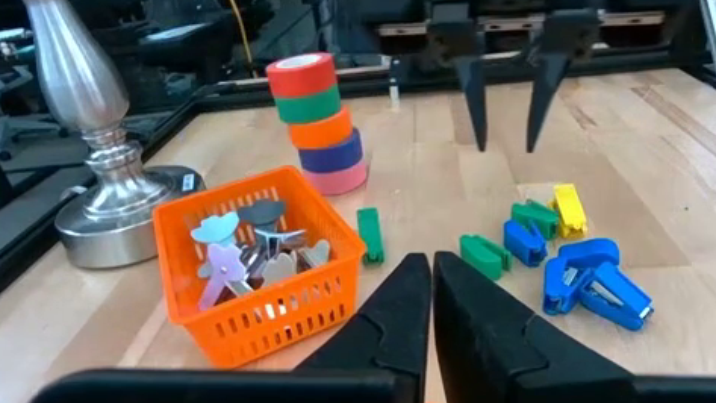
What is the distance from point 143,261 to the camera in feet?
1.36

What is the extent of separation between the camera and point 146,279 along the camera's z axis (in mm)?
391

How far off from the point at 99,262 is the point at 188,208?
0.326 feet

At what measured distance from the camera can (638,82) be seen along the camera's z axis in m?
0.62

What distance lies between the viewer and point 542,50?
10.82 inches

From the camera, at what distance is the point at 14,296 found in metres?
0.40

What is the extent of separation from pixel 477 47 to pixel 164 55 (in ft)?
6.22

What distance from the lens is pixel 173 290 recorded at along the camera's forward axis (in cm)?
29.0

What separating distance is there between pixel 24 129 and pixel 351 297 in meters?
4.15

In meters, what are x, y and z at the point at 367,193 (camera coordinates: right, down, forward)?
(0.009, -0.008, 0.461)

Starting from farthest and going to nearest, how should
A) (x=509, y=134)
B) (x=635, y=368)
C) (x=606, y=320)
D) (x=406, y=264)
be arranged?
1. (x=509, y=134)
2. (x=606, y=320)
3. (x=635, y=368)
4. (x=406, y=264)

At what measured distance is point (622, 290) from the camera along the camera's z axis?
27.6 centimetres

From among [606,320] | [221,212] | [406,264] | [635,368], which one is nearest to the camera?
[406,264]

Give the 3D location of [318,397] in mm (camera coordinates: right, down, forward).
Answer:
(-3, 14, 35)

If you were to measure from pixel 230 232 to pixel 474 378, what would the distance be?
283 millimetres

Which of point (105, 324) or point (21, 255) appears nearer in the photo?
point (105, 324)

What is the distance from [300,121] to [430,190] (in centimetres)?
13.3

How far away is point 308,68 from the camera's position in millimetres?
400

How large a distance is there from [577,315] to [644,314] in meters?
0.04

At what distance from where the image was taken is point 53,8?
14.30 inches

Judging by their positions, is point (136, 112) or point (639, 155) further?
point (136, 112)

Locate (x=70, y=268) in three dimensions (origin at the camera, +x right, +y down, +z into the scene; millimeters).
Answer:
(-241, 56, 422)

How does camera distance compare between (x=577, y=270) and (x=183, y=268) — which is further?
(x=183, y=268)
